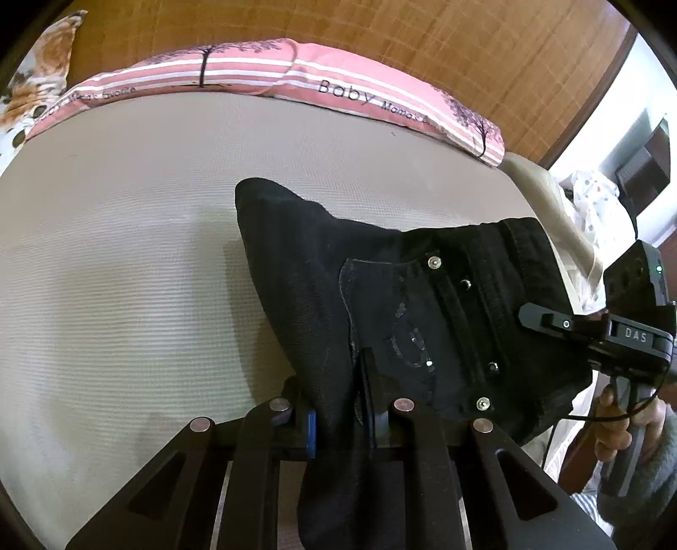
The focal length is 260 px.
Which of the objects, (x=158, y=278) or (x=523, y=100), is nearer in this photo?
(x=158, y=278)

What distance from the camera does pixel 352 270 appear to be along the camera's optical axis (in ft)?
0.52

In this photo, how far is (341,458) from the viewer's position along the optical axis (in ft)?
0.30

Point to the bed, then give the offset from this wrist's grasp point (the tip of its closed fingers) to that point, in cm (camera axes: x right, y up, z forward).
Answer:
[126, 253], offset (-16.9, 6.1, 2.5)

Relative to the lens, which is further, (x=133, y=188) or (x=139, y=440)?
(x=133, y=188)

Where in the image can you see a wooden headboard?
(381,30)

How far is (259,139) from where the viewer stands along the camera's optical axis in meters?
0.27

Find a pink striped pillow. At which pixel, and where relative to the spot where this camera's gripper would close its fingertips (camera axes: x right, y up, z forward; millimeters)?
(295,71), offset (-67, 362, 163)

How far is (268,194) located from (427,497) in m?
0.15

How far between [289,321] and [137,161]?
263mm

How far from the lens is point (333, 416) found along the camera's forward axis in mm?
98

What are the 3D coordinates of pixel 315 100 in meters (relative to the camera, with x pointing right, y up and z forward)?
(-0.040, 0.302, 0.343)

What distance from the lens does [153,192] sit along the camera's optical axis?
18.7 centimetres

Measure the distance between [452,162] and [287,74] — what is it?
1.115 feet

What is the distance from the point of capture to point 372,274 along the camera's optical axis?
0.544 feet

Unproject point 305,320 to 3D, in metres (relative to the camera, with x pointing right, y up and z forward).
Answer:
(-0.015, -0.015, 0.113)

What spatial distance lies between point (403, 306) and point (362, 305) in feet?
0.10

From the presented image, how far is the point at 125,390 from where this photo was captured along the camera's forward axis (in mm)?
116

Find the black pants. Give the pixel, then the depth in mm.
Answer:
(423, 305), 168 mm

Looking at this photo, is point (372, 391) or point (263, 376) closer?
point (372, 391)

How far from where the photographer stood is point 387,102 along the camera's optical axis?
362 millimetres
